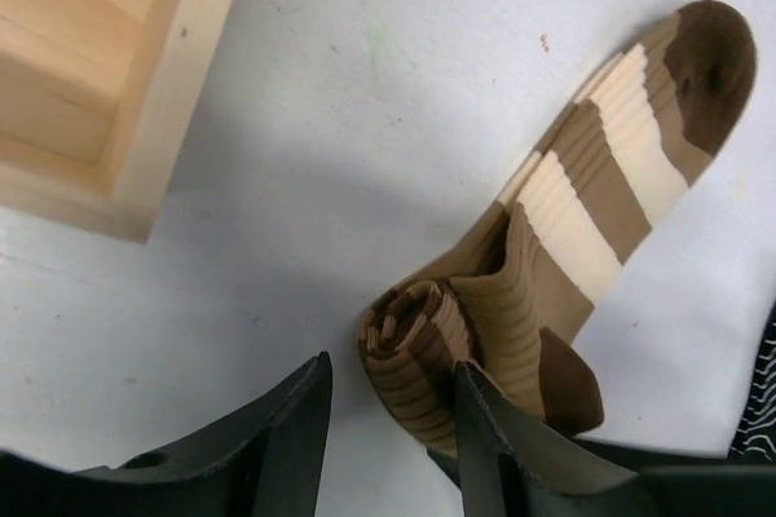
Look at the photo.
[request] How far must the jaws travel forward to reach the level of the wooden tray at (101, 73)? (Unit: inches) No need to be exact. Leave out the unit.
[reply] 1
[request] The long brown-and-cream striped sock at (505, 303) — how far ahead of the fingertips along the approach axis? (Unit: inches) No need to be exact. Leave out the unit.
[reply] 1
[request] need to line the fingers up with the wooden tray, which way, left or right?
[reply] left
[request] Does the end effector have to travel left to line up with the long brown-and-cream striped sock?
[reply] No.
